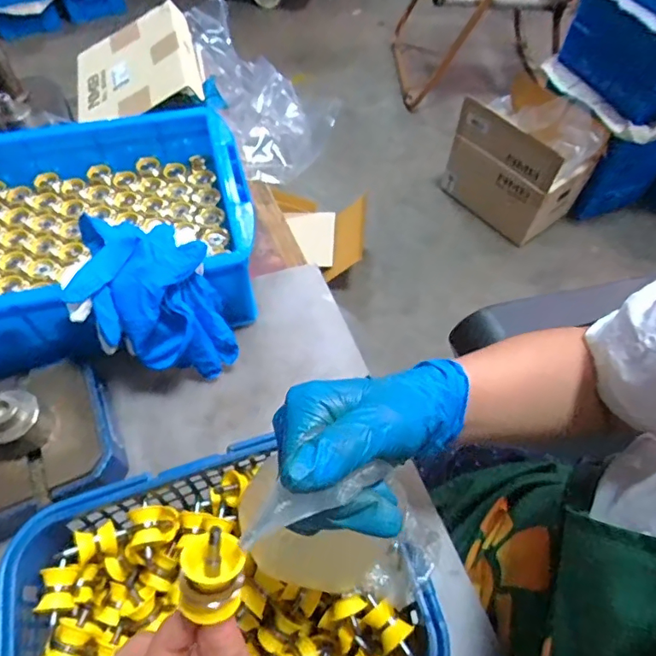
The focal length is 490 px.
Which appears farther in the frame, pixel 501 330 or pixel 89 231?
pixel 501 330

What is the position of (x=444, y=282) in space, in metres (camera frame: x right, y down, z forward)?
(0.303, -0.119, 1.282)

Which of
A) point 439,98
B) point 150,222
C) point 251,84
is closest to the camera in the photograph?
point 150,222

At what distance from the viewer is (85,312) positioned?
0.394 metres

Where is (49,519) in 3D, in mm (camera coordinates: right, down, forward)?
(-178, 122, 314)

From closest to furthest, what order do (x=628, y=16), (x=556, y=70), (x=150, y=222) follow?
(x=150, y=222) → (x=628, y=16) → (x=556, y=70)

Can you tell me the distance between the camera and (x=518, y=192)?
124.3cm

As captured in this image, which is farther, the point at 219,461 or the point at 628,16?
the point at 628,16

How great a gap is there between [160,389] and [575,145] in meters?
1.103

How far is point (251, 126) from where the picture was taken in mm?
726

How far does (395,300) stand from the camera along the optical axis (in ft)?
4.204

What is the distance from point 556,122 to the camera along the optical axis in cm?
123.4

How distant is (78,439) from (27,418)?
0.042 m

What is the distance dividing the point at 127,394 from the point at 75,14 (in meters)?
2.043

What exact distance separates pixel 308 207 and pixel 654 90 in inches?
33.02

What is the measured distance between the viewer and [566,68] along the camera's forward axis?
119.3cm

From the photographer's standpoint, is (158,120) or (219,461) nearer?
(219,461)

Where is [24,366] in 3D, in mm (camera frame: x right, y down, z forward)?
(-300, 38, 487)

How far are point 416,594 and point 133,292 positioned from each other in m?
0.306

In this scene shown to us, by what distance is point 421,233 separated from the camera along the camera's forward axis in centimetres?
132.4

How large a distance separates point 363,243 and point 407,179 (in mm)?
311

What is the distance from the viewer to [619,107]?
3.767ft

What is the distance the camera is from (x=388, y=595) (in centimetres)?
30.1
